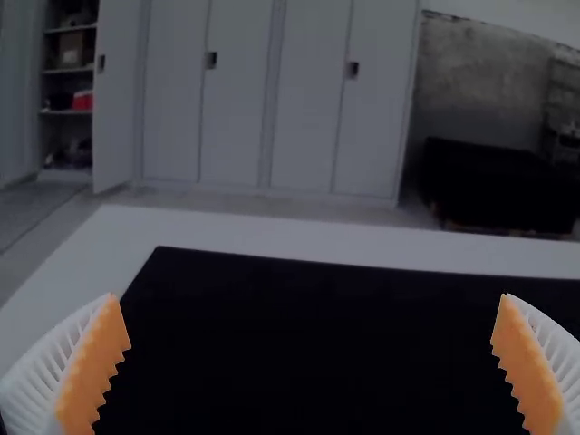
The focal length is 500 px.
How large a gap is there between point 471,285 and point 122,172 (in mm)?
3079

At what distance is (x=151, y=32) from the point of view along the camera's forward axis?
3.193 m

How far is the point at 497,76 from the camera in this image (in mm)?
3649

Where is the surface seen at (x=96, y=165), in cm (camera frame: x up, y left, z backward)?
(42.0, 151.3, -311.8)

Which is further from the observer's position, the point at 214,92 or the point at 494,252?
the point at 214,92

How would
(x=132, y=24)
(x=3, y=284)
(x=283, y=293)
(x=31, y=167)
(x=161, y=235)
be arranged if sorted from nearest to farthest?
(x=283, y=293) < (x=161, y=235) < (x=3, y=284) < (x=132, y=24) < (x=31, y=167)

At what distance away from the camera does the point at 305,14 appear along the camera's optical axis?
10.344 feet

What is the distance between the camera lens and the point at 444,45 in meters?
3.565

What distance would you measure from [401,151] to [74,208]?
7.639ft

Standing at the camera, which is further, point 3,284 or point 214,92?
point 214,92

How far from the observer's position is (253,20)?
10.396 ft

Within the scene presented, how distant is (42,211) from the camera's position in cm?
294.5

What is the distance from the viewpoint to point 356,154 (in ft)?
11.434

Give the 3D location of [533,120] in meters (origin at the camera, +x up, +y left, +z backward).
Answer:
(0.902, -1.842, -3.788)

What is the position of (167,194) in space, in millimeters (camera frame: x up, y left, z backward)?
(231, 1077, -3475)

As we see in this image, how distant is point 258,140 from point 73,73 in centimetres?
174.5

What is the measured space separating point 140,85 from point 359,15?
163.9cm

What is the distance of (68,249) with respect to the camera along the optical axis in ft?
2.915

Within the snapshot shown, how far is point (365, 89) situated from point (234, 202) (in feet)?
3.959

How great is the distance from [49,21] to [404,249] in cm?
359.8

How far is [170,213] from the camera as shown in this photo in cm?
112.8

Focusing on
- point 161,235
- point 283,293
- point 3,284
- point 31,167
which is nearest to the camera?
point 283,293
